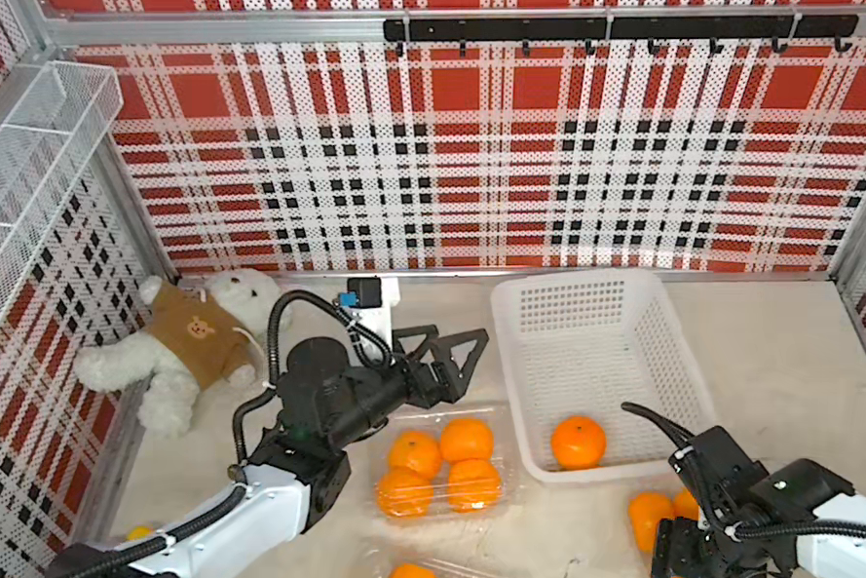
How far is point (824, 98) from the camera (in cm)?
102.4
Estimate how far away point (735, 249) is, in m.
1.25
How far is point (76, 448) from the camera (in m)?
1.01
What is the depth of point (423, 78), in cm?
99.5
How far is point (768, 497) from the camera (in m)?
0.59
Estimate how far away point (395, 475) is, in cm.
92.5
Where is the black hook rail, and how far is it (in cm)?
(461, 30), 89.3 cm
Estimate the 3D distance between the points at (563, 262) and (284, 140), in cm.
51.6
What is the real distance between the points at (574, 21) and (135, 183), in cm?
70.5
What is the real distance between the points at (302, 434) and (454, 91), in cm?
57.9
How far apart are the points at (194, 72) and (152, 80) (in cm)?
6.2
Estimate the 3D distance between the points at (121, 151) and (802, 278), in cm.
114.1
